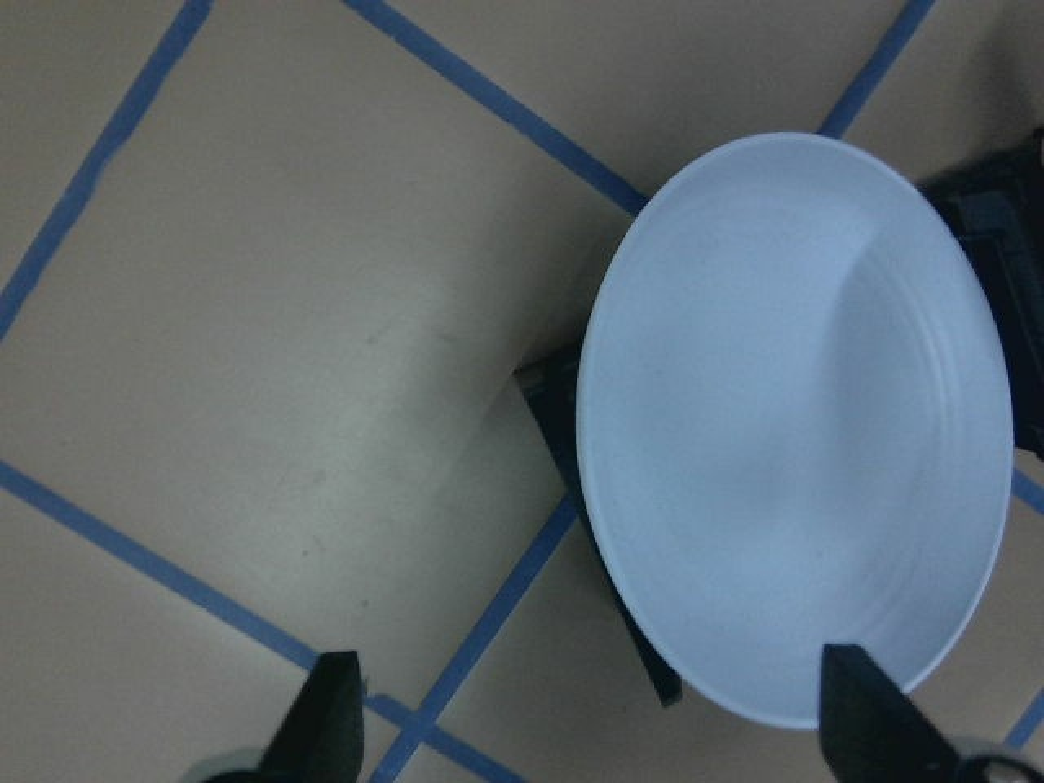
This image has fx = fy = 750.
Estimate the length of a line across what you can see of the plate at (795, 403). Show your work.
Physical span ≈ 20.2 cm
Opposite edges: (795, 134), (795, 726)
Apparent span = 726 − 134 = 592 px
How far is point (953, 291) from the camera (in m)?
0.285
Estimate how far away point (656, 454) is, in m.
0.293
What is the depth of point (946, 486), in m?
0.296
